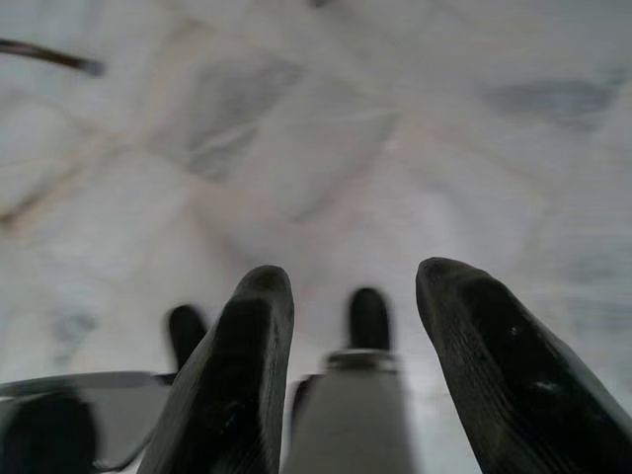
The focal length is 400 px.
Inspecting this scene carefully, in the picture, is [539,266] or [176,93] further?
[176,93]

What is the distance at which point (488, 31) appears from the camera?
74.8cm

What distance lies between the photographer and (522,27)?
0.755 m

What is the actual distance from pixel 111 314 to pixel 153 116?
36.7 centimetres

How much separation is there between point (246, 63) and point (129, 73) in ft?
0.743

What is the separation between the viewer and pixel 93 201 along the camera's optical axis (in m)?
0.739

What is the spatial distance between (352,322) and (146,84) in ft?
1.895

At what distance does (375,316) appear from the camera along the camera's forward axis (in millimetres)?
617

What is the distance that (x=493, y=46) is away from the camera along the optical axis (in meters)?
0.744

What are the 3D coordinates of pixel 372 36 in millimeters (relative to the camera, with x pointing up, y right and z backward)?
(365, 106, -732)

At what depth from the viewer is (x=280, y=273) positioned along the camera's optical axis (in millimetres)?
137

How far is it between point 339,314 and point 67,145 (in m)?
0.601

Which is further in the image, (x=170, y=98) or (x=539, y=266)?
(x=170, y=98)

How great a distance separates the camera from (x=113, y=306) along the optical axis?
69.9 centimetres

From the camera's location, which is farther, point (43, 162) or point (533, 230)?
point (43, 162)

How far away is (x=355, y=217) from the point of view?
0.649 metres

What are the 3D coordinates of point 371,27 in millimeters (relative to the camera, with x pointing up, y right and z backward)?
(383, 105, -735)

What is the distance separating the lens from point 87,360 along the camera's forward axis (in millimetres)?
690

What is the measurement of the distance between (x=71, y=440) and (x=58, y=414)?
2.2 centimetres

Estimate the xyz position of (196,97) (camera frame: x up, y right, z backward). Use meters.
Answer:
(0.253, -0.220, -0.736)

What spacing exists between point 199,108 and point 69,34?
12.39 inches
